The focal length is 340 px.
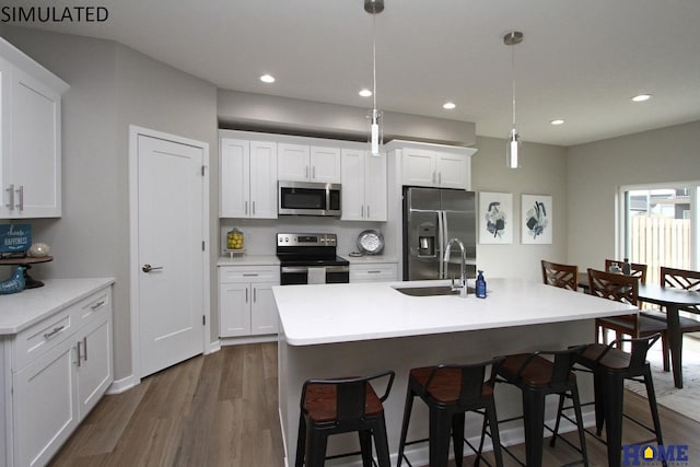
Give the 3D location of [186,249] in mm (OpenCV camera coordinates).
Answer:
(-1505, 151, 3088)

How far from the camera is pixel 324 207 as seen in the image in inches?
157

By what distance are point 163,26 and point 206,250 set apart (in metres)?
1.86

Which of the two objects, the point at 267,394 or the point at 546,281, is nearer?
the point at 267,394

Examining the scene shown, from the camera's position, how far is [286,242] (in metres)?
4.12

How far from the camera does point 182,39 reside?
2541 millimetres

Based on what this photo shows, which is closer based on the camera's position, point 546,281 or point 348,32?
point 348,32

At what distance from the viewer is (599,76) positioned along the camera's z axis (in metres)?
3.09

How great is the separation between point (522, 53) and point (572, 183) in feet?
13.0

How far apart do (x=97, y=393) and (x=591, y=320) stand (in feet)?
10.7

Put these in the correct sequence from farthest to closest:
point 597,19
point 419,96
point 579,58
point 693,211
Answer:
point 693,211
point 419,96
point 579,58
point 597,19

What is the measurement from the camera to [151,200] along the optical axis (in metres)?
2.80

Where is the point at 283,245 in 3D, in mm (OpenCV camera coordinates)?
(-812, 148, 4117)

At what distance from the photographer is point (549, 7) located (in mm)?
2111

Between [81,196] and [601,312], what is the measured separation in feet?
11.2

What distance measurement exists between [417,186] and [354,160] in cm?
83

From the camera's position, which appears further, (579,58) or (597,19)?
(579,58)

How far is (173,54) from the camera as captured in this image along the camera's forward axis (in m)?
2.75

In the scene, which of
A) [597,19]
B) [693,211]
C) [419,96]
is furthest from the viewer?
[693,211]

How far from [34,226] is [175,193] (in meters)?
0.97

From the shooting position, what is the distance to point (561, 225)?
5828 millimetres

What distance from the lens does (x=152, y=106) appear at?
110 inches

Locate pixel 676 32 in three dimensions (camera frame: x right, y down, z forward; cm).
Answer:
(230, -142, 236)
